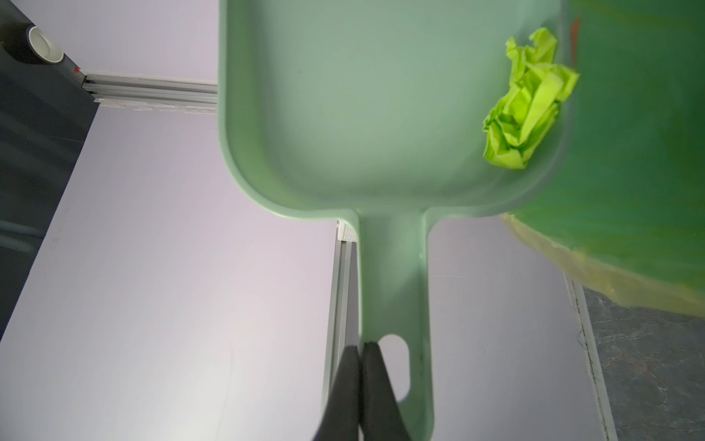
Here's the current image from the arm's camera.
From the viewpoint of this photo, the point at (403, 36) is 12.3cm away.
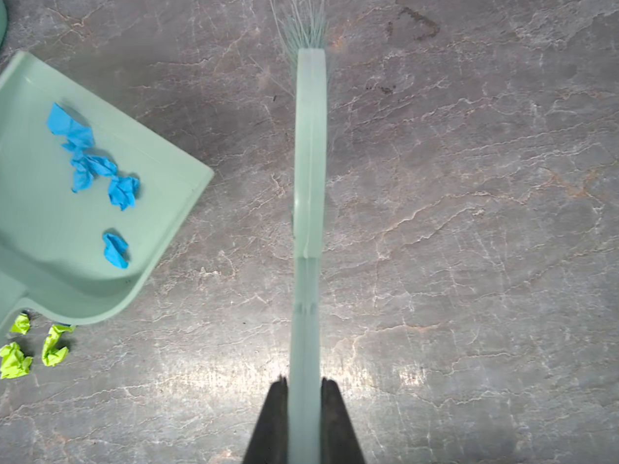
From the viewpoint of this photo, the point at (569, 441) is 30.7cm away.
